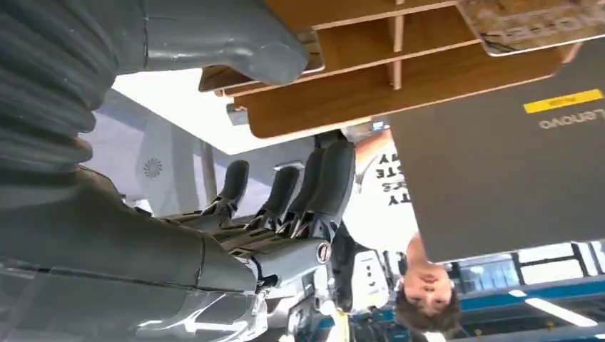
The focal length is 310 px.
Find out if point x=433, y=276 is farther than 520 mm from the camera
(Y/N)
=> Y
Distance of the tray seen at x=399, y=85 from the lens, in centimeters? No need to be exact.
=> 21 cm
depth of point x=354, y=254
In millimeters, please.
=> 2021 mm
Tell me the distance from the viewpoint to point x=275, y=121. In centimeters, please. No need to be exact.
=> 22 cm
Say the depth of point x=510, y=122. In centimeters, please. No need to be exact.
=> 34 cm
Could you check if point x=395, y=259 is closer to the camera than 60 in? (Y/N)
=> N
